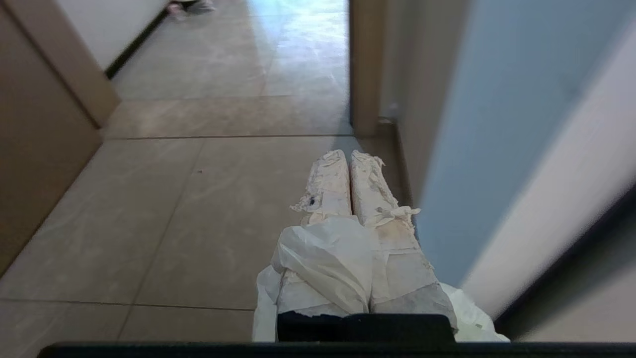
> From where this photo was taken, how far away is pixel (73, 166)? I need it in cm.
110 centimetres
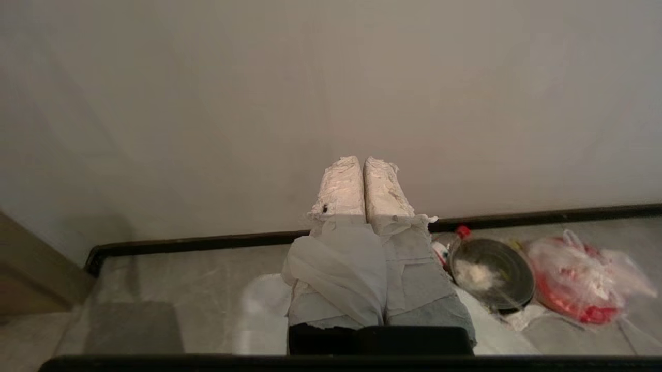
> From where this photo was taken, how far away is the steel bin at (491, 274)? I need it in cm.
72 centimetres
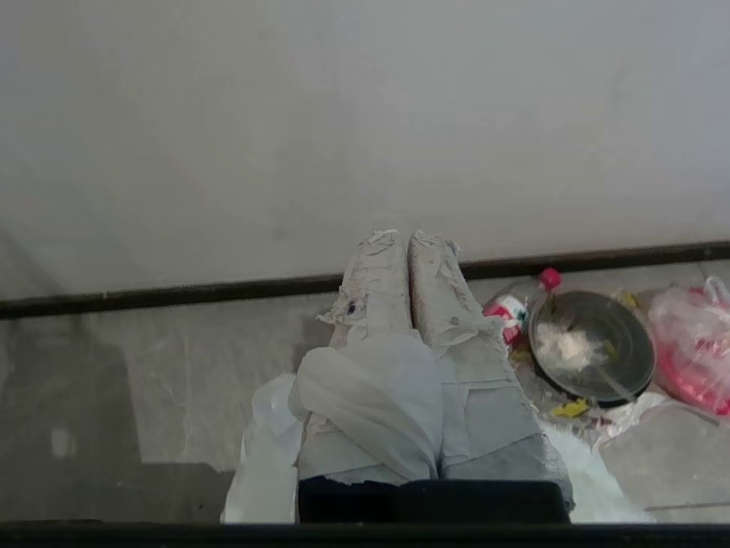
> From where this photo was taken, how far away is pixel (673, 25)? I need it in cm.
45 centimetres
